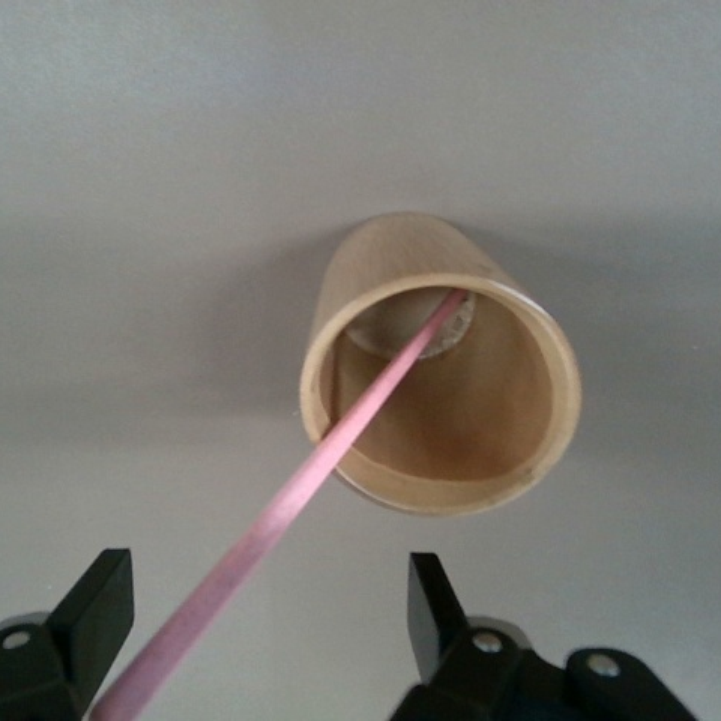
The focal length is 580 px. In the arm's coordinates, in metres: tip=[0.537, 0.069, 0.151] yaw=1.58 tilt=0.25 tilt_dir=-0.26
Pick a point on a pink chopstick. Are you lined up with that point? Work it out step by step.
Pink chopstick: pixel (281, 502)
Where the gripper would land: (309, 374)
Offset right in the picture: about 0.002 m
Offset up in the picture: about 0.024 m (measured in the arm's xy plane; from this camera angle, the point appears below the landing spot)
Picture right, in the arm's axes = (cos(yaw), sin(yaw)) = (cos(1.58), sin(1.58)) = (-0.009, 1.000)
Picture up, in the arm's axes = (-sin(yaw), cos(yaw)) = (-1.000, -0.009)
Move = offset right * picture right + offset up * picture up = 0.002 * (-0.009, 1.000) + 0.024 * (-1.000, -0.009) = (-0.024, 0.002) m
New position = tip + move = (0.537, 0.069) + (-0.024, 0.002) = (0.513, 0.071) m
Distance to move = sqrt((-0.024)^2 + 0.002^2) = 0.024 m
Lined up (within 0.02 m)? 0.024 >= 0.02, so no
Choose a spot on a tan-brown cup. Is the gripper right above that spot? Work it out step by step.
Tan-brown cup: pixel (445, 376)
Where the gripper would land: (309, 374)
Offset right in the picture: about 0.064 m
Offset up in the picture: about 0.014 m
Picture right, in the arm's axes = (cos(yaw), sin(yaw)) = (cos(1.58), sin(1.58)) = (-0.009, 1.000)
Picture up, in the arm's axes = (-sin(yaw), cos(yaw)) = (-1.000, -0.009)
Move = offset right * picture right + offset up * picture up = 0.064 * (-0.009, 1.000) + 0.014 * (-1.000, -0.009) = (-0.015, 0.064) m
New position = tip + move = (0.537, 0.069) + (-0.015, 0.064) = (0.522, 0.133) m
Distance to move = sqrt((-0.015)^2 + 0.064^2) = 0.066 m
Lined up (within 0.02 m)? 0.066 >= 0.02, so no
